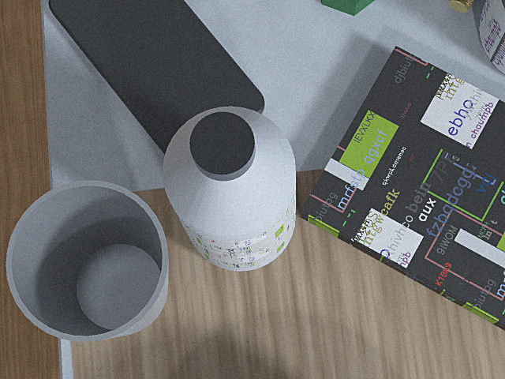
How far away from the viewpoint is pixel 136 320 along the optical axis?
0.539 meters

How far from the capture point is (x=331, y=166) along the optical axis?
645 millimetres

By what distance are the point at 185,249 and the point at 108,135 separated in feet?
0.290

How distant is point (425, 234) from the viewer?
0.634 meters

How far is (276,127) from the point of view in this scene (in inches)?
21.43

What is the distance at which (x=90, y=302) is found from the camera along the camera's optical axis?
0.647 m

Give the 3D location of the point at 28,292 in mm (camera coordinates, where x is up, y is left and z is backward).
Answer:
(-54, 117, -563)

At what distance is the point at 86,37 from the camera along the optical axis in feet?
2.233

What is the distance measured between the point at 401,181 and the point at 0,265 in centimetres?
101.4

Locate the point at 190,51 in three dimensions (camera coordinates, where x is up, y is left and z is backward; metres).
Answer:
(0.087, 0.039, -0.676)

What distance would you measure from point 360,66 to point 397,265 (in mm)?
132

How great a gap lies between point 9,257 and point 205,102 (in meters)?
0.177

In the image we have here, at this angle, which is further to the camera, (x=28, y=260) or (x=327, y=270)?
(x=327, y=270)

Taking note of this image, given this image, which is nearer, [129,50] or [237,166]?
[237,166]

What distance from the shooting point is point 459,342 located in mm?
637

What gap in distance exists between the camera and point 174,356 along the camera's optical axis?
642 mm
